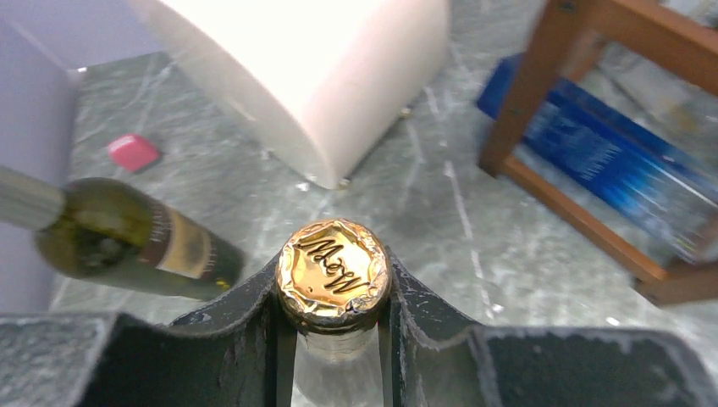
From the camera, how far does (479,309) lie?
0.381 meters

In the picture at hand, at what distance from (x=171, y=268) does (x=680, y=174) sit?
1.433 ft

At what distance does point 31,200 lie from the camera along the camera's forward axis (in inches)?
8.09

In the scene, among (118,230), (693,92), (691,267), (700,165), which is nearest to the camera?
(118,230)

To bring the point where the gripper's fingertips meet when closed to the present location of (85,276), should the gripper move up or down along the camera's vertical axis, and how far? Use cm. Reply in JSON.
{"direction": "down", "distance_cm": 3.2}

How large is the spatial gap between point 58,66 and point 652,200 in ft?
2.610

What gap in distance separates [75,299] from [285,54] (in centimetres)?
41.5

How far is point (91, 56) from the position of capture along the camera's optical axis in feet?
1.828

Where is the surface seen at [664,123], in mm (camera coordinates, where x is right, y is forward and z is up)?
(360, 425, 97)

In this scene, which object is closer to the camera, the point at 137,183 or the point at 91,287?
the point at 91,287

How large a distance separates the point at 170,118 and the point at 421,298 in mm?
528

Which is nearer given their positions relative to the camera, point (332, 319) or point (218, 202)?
point (332, 319)

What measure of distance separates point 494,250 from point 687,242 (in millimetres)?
168

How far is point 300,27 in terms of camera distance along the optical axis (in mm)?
239

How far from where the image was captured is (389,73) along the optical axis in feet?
0.972

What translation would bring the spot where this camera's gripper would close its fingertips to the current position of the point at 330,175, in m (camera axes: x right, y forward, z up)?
(-0.018, 0.175, 0.045)

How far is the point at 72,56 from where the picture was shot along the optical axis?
1.818 feet

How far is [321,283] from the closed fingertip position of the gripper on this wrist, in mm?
56

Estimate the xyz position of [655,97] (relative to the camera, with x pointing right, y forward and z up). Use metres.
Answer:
(0.355, 0.430, 0.128)

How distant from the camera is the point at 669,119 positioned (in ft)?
1.393

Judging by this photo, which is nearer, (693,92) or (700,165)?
(700,165)

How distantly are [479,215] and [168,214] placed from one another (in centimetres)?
31.5

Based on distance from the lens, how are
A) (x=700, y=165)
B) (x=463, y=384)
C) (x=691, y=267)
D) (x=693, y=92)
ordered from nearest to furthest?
(x=463, y=384), (x=691, y=267), (x=700, y=165), (x=693, y=92)

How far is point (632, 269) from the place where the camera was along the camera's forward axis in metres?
0.355

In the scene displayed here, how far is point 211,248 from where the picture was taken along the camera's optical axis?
35.2 centimetres

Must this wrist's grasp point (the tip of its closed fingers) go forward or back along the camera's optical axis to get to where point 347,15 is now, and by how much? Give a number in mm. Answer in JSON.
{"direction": "forward", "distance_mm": 101}

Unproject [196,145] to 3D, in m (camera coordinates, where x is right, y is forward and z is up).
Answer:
(-0.219, 0.491, 0.081)
